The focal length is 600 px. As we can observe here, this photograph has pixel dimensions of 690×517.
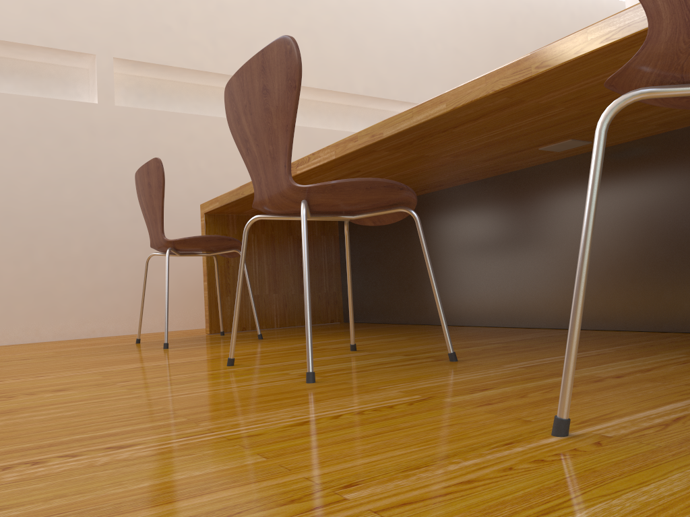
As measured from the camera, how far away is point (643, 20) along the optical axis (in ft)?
3.15

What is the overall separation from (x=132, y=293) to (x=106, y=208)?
1.52 feet

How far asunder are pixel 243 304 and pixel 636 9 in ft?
7.16

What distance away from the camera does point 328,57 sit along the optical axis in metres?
3.89

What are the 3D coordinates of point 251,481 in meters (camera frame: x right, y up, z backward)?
(-0.09, -0.20, -0.55)

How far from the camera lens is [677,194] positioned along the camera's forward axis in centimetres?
164

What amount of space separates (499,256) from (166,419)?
159 cm

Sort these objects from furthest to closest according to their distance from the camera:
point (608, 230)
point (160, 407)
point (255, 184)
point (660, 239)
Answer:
point (608, 230) → point (660, 239) → point (255, 184) → point (160, 407)

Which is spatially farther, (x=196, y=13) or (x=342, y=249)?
(x=196, y=13)

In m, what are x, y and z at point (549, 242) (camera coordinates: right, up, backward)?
(0.69, 0.06, -2.00)

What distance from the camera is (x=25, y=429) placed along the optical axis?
2.76 feet

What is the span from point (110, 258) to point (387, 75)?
2.23 m

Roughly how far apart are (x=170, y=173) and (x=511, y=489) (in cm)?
307

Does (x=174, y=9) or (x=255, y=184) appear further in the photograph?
(x=174, y=9)

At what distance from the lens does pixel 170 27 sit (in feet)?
11.0

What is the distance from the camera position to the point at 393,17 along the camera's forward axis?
4.21m

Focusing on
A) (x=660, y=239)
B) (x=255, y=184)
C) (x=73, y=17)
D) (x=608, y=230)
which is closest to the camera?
(x=255, y=184)

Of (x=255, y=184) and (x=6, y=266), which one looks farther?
(x=6, y=266)

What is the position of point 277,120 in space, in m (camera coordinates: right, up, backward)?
(-0.14, 0.29, -1.25)

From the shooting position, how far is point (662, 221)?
1678 mm

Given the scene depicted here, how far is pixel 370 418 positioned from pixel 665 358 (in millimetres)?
716

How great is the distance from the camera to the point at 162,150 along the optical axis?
3.26 meters

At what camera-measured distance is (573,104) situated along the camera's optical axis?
4.40 feet
